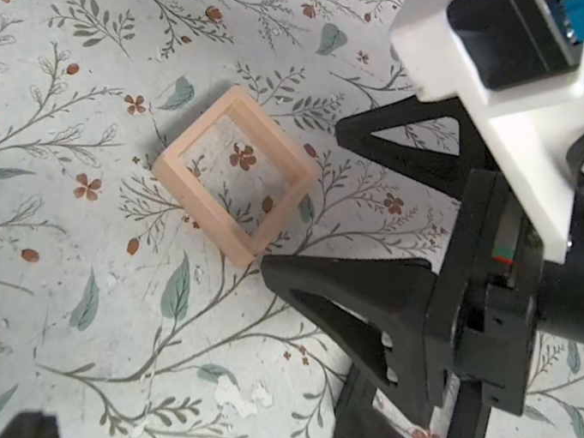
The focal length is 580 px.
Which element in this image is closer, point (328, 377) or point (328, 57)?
point (328, 377)

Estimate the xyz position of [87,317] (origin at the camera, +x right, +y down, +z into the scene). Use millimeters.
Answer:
(-94, 41, 260)

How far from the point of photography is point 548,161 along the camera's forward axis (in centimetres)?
19.8

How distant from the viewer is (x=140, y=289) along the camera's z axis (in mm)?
277

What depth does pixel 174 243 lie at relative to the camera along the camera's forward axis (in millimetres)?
292

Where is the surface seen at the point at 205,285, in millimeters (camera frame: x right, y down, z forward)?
(-46, 30, 295)

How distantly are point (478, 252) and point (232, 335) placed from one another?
131 millimetres

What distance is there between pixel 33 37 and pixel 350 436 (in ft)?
0.876

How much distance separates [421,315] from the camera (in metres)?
0.218

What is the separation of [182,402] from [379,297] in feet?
0.354

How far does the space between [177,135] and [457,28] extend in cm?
17.9

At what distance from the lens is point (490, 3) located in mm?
165

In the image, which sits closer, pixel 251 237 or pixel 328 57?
pixel 251 237

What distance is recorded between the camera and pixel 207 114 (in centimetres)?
31.1

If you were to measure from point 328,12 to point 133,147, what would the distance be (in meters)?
0.183

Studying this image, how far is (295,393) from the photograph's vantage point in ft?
1.004

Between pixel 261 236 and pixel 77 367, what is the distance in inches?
4.29

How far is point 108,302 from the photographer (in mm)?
267

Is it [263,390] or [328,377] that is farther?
[328,377]

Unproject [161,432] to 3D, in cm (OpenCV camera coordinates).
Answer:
(-6.0, 8.6, 26.6)

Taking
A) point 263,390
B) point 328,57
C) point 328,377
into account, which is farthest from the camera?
point 328,57

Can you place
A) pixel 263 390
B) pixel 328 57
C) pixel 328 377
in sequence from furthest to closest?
pixel 328 57
pixel 328 377
pixel 263 390

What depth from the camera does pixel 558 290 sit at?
21.8 centimetres
